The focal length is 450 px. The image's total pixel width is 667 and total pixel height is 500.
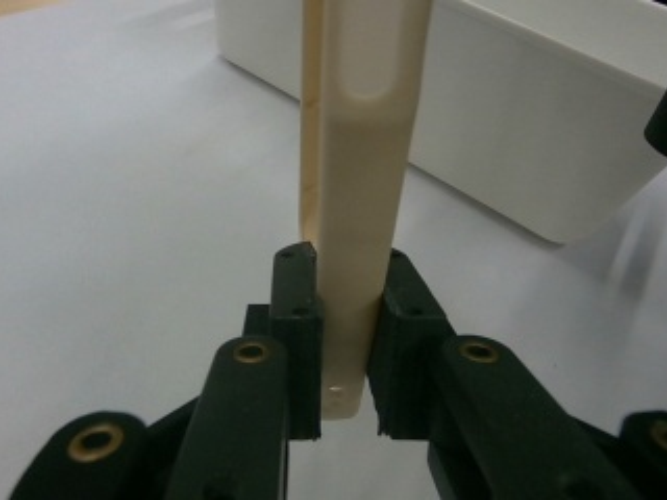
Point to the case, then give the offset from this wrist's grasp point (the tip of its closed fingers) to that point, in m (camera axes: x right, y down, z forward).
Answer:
(363, 209), offset (0.003, -0.014, -0.044)

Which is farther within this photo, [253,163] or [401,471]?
[253,163]

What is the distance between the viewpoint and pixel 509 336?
8.52 inches

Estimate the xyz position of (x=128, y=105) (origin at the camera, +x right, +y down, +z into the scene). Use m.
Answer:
(-0.126, -0.089, 0.269)

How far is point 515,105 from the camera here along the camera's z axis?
217 mm

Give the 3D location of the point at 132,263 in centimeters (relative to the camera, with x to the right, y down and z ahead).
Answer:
(-9.1, 0.6, 19.8)

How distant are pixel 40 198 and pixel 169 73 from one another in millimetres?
132

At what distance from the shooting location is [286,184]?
252 millimetres

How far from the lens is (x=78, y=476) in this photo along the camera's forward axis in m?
0.050

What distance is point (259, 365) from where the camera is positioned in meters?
0.068

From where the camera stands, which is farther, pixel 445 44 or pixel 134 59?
pixel 134 59

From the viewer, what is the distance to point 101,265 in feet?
0.637

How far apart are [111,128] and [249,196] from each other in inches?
3.70

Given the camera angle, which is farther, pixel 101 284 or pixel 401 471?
pixel 101 284

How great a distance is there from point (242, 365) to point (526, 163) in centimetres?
20.5

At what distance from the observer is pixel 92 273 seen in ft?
0.626

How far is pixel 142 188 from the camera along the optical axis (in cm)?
22.8
